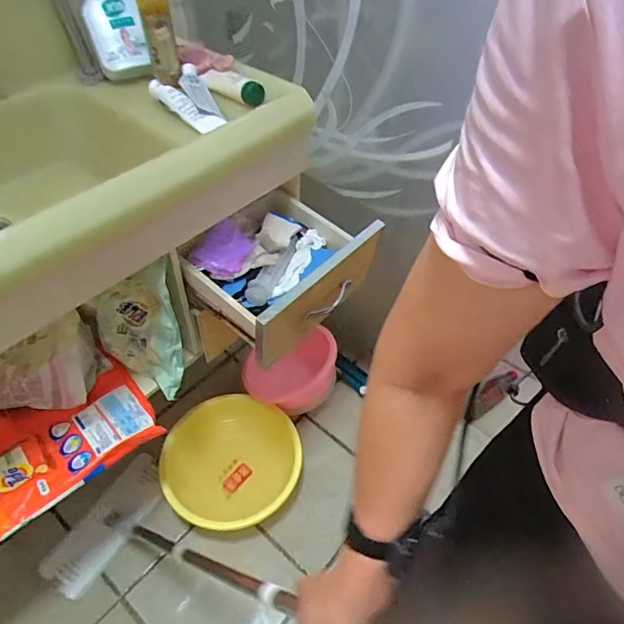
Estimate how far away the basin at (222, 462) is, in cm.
114.4
